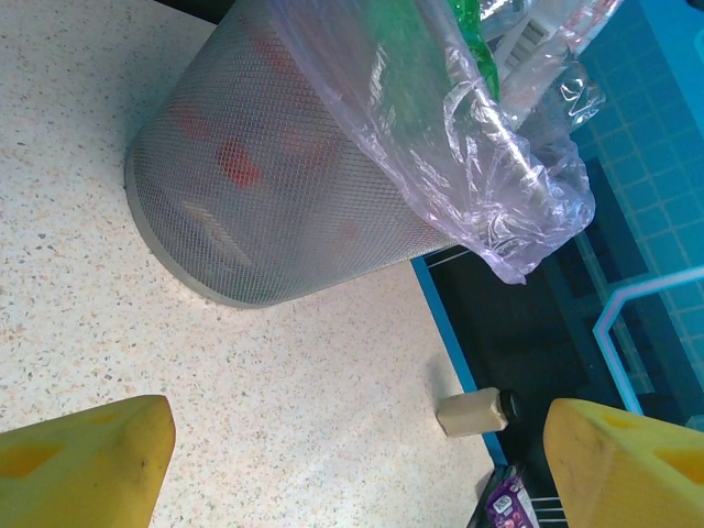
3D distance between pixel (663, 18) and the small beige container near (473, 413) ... 55.3 cm
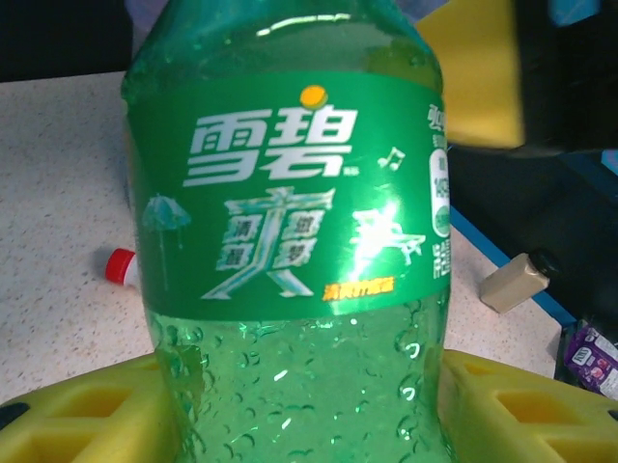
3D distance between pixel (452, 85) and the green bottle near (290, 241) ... 9.7 cm
